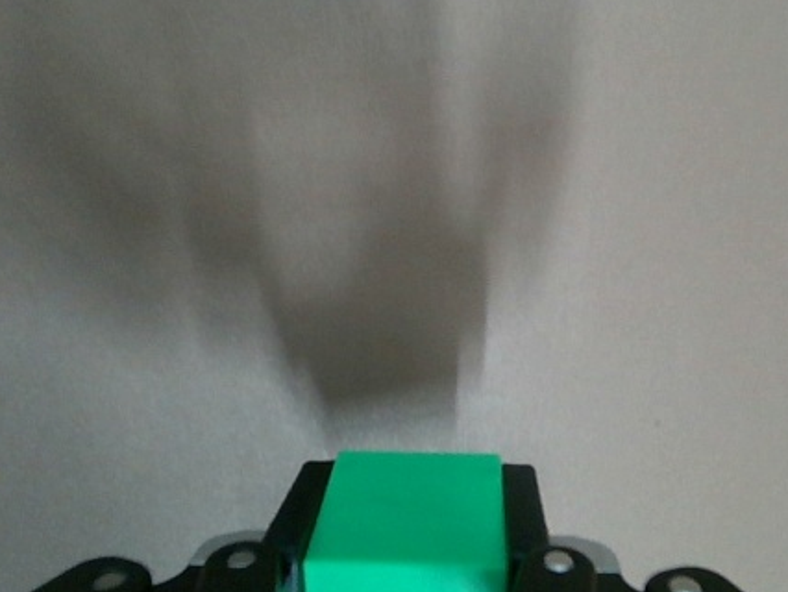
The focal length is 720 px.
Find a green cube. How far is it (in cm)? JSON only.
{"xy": [406, 563], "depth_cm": 12.2}
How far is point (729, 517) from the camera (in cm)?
22.1
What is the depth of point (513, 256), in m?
0.179
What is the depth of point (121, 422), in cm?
17.8
